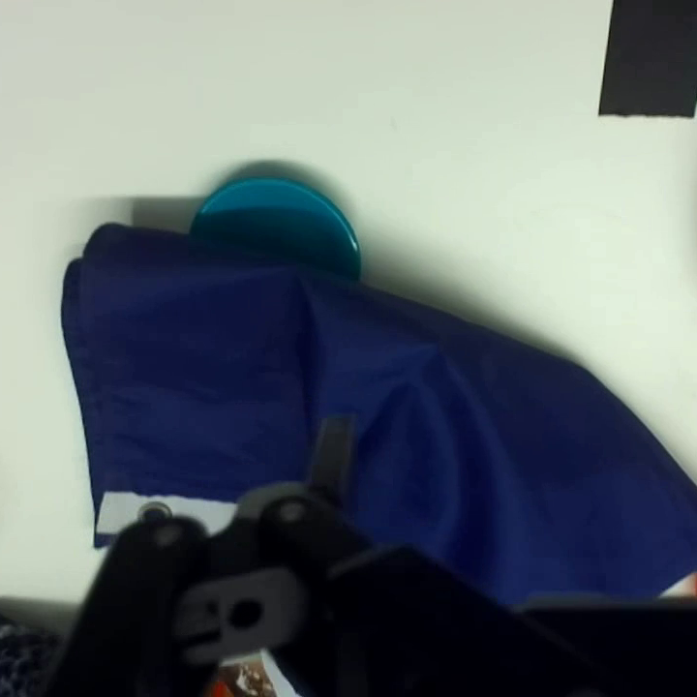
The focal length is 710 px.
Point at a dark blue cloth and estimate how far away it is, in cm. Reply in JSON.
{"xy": [452, 426], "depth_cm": 39.0}
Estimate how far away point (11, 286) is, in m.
0.444
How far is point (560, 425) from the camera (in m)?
0.409
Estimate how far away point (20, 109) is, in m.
0.395
